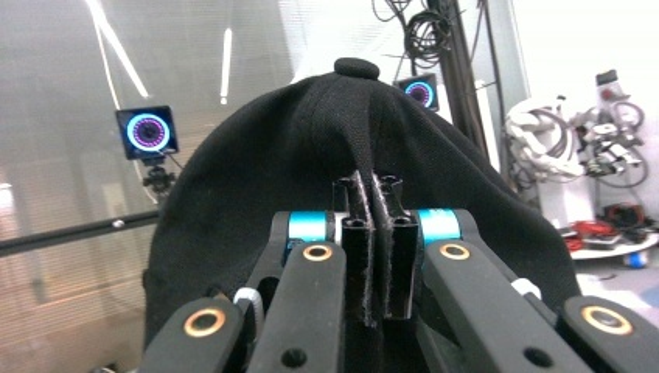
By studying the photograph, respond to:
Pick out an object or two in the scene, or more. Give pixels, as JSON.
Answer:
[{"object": "cap", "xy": [350, 156]}]

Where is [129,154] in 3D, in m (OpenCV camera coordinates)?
(-0.495, -0.080, 0.834)

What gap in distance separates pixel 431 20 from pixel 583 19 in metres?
2.480

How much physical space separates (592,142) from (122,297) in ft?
11.155

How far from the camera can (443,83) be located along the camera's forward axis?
1257 mm

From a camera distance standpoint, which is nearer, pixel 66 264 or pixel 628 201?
pixel 66 264

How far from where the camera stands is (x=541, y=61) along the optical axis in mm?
2998

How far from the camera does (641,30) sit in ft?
8.381

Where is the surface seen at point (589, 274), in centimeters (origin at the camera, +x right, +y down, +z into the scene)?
(170.9, 57.3, 219.2)

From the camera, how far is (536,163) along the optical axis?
2.430m

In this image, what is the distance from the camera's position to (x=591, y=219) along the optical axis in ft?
8.376

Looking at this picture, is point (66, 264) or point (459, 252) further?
point (66, 264)

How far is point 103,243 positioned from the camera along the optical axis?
1886 millimetres

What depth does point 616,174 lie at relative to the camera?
267.0cm

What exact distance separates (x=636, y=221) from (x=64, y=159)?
357.2 centimetres

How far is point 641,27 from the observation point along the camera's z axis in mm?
2551

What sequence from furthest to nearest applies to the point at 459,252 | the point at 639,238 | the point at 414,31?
the point at 639,238, the point at 414,31, the point at 459,252

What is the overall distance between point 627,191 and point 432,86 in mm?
2553
